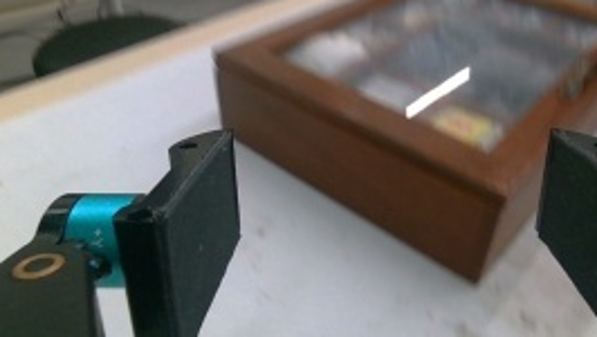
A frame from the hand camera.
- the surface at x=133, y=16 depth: 1.09 metres
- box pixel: x=432, y=113
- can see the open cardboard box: no
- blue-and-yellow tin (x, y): no blue-and-yellow tin visible
